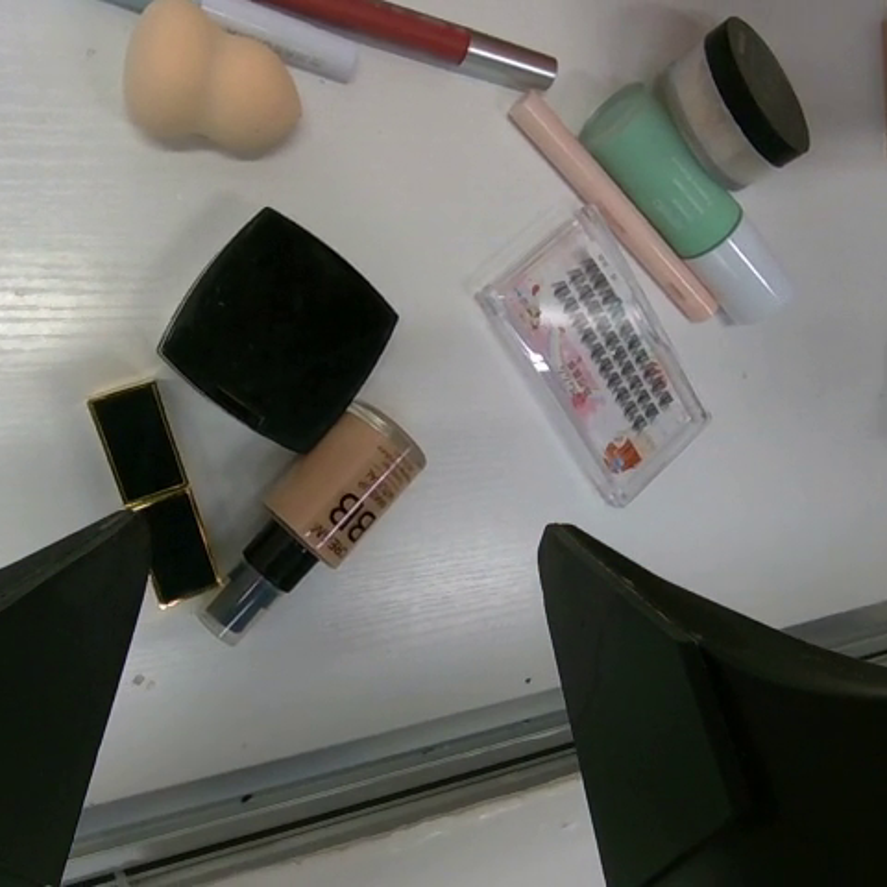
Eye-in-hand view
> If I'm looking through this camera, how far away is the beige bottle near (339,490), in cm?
24.8 centimeters, roughly.
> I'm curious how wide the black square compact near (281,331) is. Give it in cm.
Just about 6.5 centimeters.
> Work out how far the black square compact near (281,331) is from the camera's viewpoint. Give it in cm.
24.7 centimeters.
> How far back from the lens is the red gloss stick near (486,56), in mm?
Close to 274 millimeters.
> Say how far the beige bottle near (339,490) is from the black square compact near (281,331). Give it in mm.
Around 57 millimeters, point to point.
